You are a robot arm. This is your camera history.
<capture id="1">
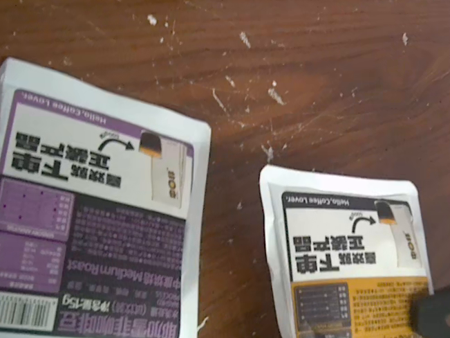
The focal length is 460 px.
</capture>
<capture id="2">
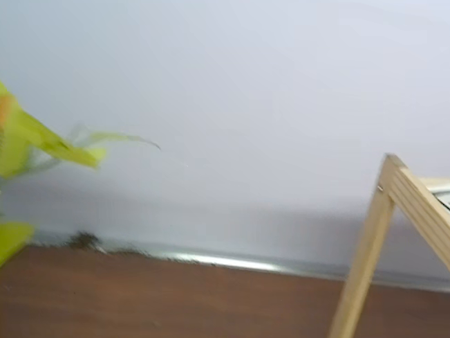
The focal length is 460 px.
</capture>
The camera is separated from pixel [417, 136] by 506 millimetres.
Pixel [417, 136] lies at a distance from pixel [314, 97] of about 127 millimetres.
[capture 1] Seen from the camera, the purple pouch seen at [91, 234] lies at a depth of 200 millimetres.
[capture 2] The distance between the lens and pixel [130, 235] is 610 millimetres.
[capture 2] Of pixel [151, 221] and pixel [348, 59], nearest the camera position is pixel [348, 59].
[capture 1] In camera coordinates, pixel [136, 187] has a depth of 216 millimetres.
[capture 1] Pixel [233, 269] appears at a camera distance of 243 millimetres.
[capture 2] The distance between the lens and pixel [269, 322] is 471 millimetres.
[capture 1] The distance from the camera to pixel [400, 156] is 334 millimetres.
